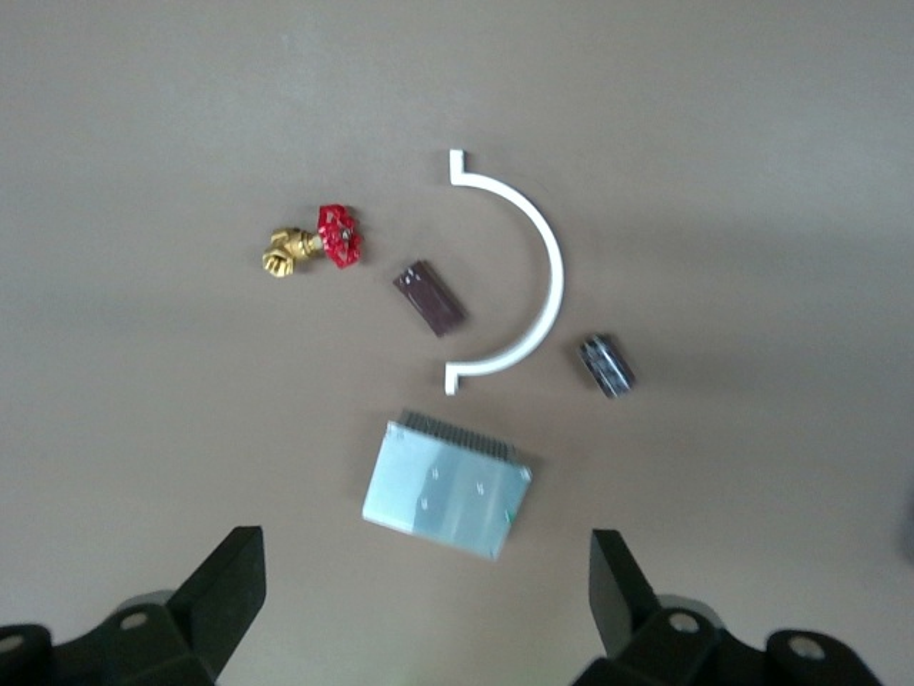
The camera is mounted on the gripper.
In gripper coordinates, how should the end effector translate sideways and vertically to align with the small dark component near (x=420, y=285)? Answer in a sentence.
In gripper coordinates, pointing the fingers straight at the small dark component near (x=420, y=285) calls for a shift of 2.4 centimetres to the left and 8.9 centimetres up.
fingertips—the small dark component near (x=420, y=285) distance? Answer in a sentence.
Measured from the fingertips, the small dark component near (x=420, y=285) is 31.1 centimetres away.
